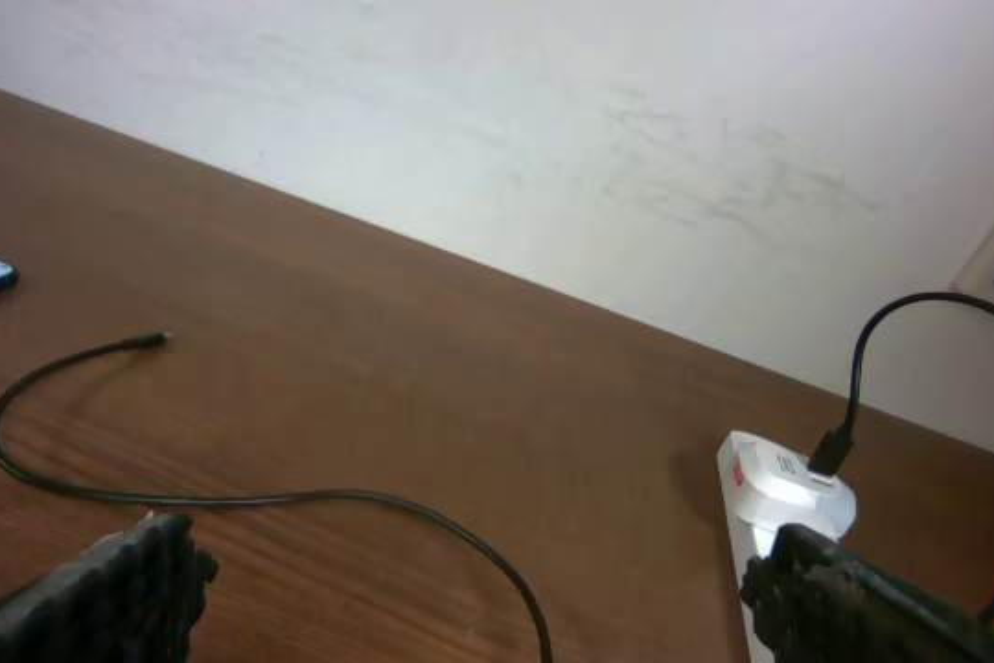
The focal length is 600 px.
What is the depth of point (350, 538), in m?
0.30
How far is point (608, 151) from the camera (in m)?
0.57
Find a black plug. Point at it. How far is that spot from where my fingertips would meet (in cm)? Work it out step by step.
Where the fingertips would meet: at (484, 549), depth ≈ 9.5 cm
Black plug: at (836, 442), depth ≈ 35.2 cm
Forward = object depth − fingertip depth = 35.2 − 9.5 = 25.7 cm
Right of the fingertips ≈ 20.8 cm
Down from the fingertips ≈ 3.2 cm
Total distance = √(forward² + right² + down²) = √(25.7² + 20.8² + 3.2²) = 33.2 cm
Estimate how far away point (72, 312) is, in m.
0.38
